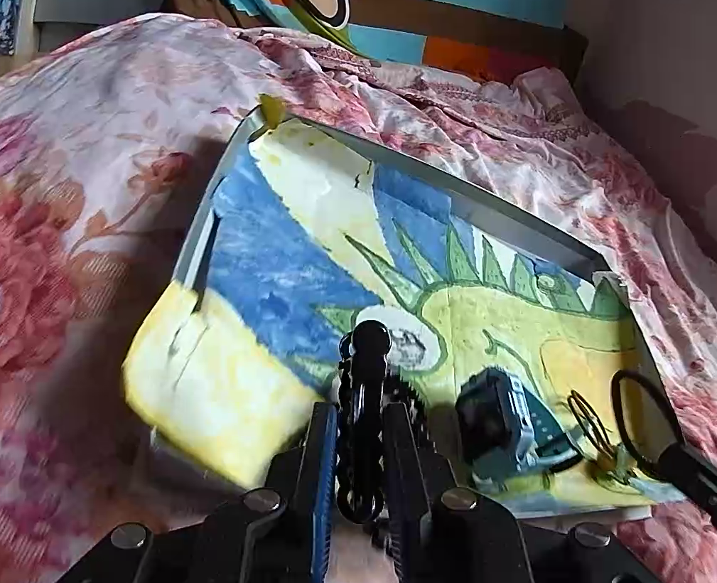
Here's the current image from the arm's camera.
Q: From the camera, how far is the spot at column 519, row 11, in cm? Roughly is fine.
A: approximately 129 centimetres
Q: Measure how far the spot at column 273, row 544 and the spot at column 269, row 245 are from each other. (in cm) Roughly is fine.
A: approximately 19 centimetres
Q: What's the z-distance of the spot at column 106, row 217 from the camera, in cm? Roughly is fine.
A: approximately 21 centimetres
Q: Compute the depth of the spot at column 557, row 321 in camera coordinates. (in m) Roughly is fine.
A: approximately 0.33 metres
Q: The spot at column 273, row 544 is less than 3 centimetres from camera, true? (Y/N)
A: N
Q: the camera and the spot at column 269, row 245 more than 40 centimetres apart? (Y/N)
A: N
